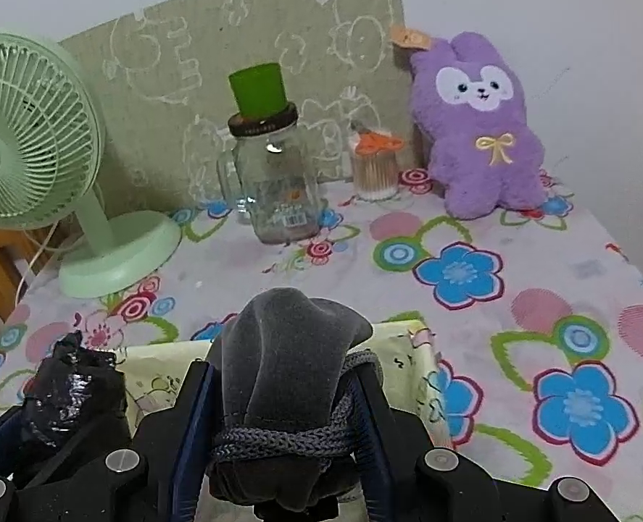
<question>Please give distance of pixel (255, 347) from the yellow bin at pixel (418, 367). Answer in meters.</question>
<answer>0.121</answer>
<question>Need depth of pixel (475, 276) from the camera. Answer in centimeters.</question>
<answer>39.1</answer>
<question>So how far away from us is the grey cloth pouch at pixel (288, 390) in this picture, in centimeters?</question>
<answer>9.6</answer>
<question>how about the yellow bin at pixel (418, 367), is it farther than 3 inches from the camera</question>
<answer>Yep.</answer>
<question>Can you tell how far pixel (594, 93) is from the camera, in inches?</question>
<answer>20.9</answer>
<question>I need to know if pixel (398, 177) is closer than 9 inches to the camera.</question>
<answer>Nope.</answer>
